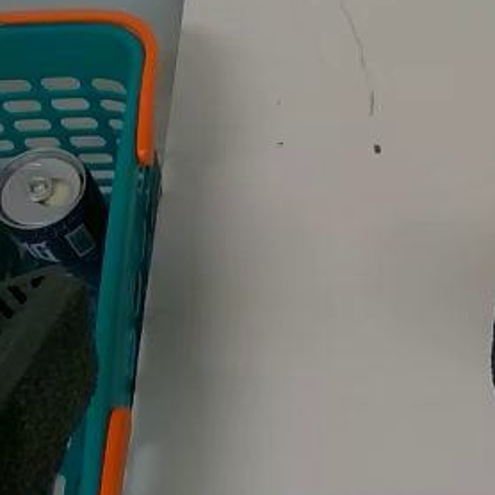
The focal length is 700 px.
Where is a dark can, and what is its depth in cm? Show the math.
Position in the image: (45, 196)
Edges: (16, 159), (94, 263)
Apparent span = √((94 − 16)² + (263 − 159)²) = 130 px
True span ≈ 7.5 cm
Distance = focal length × true span / apparent span = 700 × 7.5 / 130 = 40.4 cm
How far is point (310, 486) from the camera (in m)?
0.325
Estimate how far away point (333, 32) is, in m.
0.466
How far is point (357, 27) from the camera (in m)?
0.468
